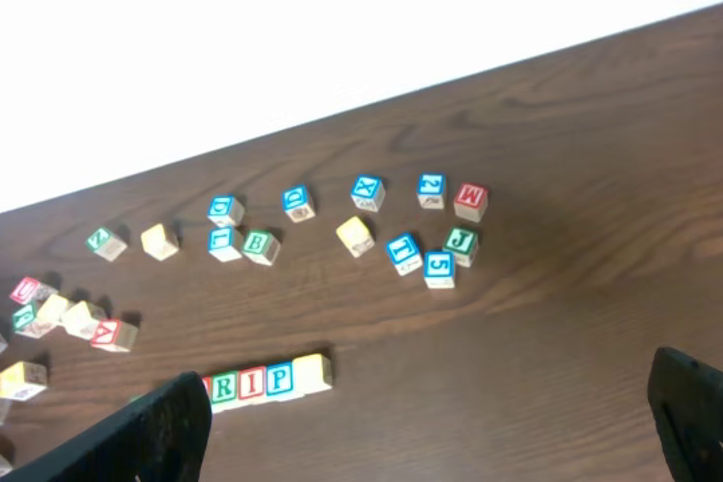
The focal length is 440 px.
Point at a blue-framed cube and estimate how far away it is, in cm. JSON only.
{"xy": [299, 208], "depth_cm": 53.6}
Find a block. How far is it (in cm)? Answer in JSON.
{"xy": [355, 234], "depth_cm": 49.8}
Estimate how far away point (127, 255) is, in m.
0.585
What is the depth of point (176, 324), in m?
0.521
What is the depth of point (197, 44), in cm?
51.4
